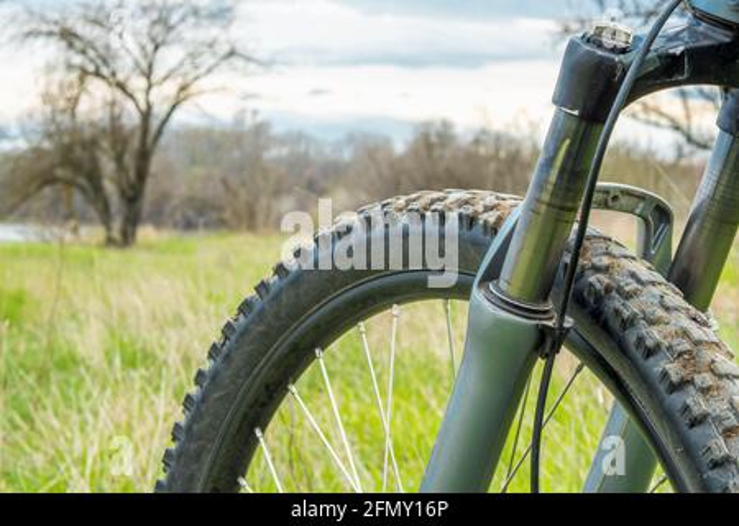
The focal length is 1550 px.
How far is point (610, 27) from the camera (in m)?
1.143
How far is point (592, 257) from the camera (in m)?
1.236
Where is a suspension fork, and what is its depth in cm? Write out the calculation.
Location: (523, 281)
Edge pixels: (444, 492), (601, 51)
Span in the image = sqrt((601 - 444)^2 + (492 - 51)^2) = 468 px
Physical span ≈ 35.3 cm
Distance = focal length * physical span / span in the image = 1550 * 35.3 / 468 = 116.9 cm
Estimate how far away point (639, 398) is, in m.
1.184
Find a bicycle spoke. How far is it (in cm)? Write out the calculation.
Location: (390, 393)
Edge pixels: (383, 492), (396, 306)
Span in the image = sqrt((396 - 383)^2 + (492 - 306)^2) = 186 px
Physical span ≈ 17.7 cm
Distance = focal length * physical span / span in the image = 1550 * 17.7 / 186 = 147.5 cm
